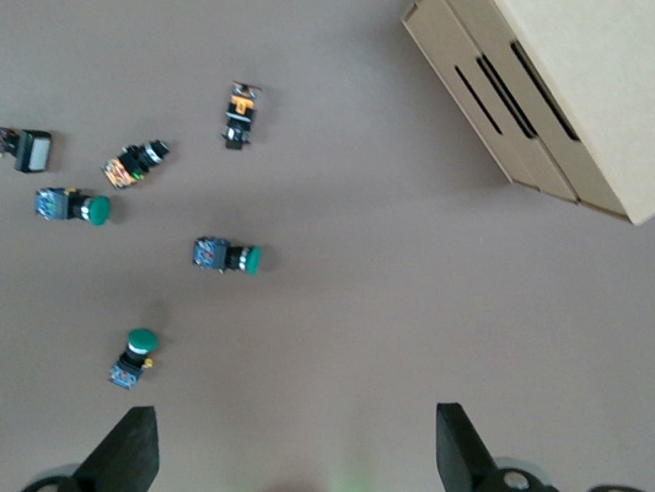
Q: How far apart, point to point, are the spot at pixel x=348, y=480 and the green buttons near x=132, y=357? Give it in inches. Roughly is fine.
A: 14 inches.
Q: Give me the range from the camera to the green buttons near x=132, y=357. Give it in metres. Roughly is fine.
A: 0.63 metres.
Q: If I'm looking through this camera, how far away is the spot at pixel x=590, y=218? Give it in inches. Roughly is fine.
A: 24 inches.
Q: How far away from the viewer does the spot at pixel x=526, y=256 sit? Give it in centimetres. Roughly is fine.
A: 62 centimetres.
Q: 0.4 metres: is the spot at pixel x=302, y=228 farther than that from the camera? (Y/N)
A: Y.
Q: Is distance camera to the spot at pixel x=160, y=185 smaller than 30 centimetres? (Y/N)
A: N.
